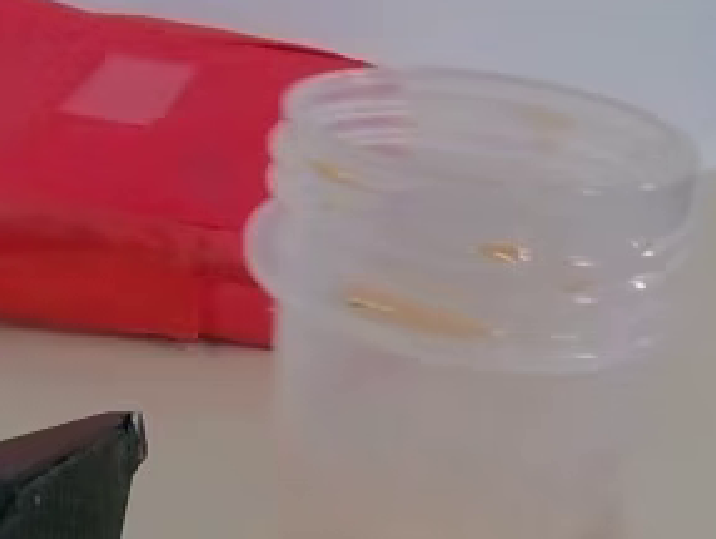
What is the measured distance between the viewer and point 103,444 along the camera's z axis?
3.60 inches

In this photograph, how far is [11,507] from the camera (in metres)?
0.07

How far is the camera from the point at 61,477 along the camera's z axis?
80 mm

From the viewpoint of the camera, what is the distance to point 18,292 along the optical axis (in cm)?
40.6

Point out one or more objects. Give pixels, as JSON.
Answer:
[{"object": "clear flask", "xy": [479, 224]}]
